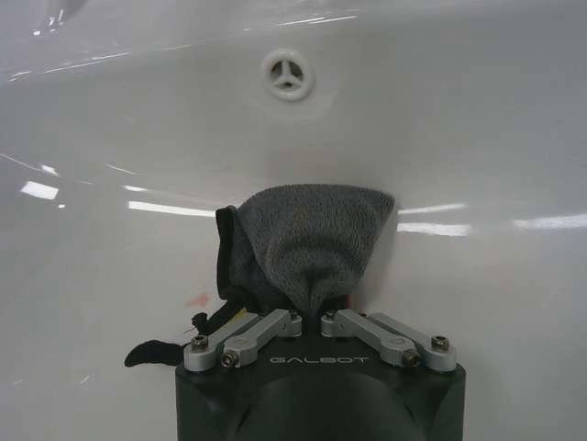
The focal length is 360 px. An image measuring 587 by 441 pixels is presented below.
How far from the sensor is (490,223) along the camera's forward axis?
20.1cm

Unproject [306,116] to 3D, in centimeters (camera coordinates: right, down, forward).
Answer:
(1.0, -5.8, 19.7)

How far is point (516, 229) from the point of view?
0.648 feet

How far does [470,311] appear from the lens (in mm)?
205

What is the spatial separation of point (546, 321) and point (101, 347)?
0.953 feet

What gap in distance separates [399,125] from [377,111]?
0.014 m

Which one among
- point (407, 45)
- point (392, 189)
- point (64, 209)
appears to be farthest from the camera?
point (64, 209)

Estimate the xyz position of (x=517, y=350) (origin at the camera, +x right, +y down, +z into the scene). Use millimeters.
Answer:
(128, 71, 198)

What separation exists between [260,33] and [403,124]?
8.6 centimetres

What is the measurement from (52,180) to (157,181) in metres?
0.088

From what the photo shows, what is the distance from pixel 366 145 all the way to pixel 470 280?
3.85 inches

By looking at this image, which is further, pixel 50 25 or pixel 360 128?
pixel 50 25

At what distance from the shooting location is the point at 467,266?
0.205 metres

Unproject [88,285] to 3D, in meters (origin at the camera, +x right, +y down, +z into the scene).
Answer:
(-0.150, 0.047, 0.267)

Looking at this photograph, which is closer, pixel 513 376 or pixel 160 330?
pixel 513 376

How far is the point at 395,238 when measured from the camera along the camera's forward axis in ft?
0.712

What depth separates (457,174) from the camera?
197mm

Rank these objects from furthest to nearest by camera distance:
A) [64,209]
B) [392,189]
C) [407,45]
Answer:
[64,209], [392,189], [407,45]

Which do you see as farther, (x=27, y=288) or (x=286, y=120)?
(x=27, y=288)

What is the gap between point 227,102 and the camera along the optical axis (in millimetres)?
210

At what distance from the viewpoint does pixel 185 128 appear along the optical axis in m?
0.230

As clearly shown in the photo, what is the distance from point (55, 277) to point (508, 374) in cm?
31.4

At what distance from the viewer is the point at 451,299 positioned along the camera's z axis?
208 millimetres
